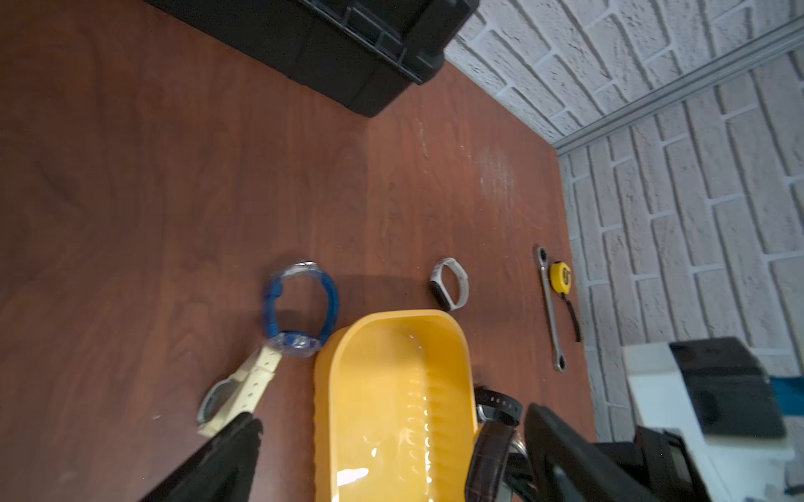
[request] The cream watch at (248, 382): left or right of the hand?
[reply] left
[request] whats the distance gripper tips -> the blue watch at (297, 342)
Use centimeters.
[reply] roughly 16 cm
[request] 3.5 cm forward along the gripper axis — would that still leave it short of the cream watch at (248, 382)?
[reply] yes
